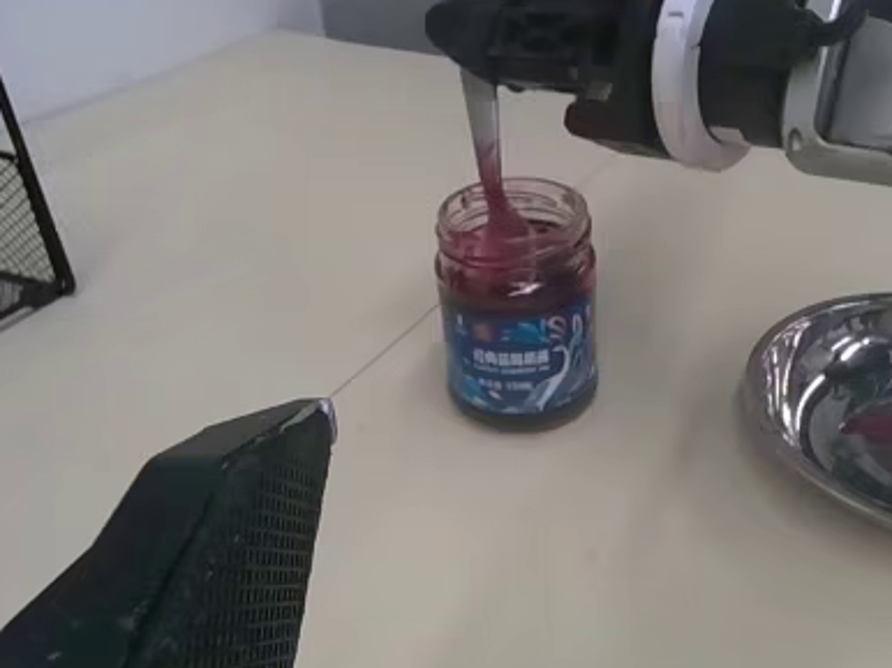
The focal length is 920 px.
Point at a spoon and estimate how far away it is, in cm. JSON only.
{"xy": [484, 158], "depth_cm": 33.2}
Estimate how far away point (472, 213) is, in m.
0.305
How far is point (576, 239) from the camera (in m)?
0.308
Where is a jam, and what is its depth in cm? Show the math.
Pixel: (516, 262)
Edges: (514, 178), (519, 428)
Span in the image = sqrt((519 - 514)^2 + (428 - 178)^2) = 250 px
Real span: about 8.9 cm
Distance = focal length * real span / span in the image = 920 * 8.9 / 250 = 32.8 cm
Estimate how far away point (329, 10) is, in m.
0.907
